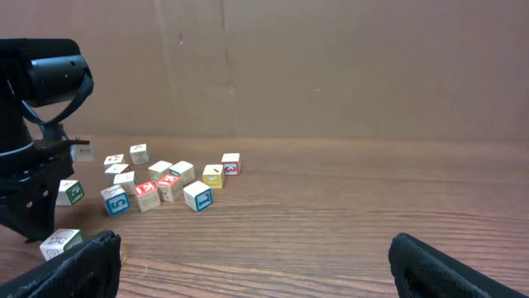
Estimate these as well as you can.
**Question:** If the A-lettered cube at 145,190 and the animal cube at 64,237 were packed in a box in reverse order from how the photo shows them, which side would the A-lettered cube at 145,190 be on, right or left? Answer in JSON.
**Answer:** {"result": "left"}

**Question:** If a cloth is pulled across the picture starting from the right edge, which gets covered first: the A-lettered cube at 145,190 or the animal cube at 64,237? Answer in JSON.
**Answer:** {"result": "the A-lettered cube"}

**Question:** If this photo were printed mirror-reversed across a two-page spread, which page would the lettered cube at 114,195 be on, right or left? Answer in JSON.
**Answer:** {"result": "right"}

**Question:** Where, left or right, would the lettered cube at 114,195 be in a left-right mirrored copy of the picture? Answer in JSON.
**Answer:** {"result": "right"}

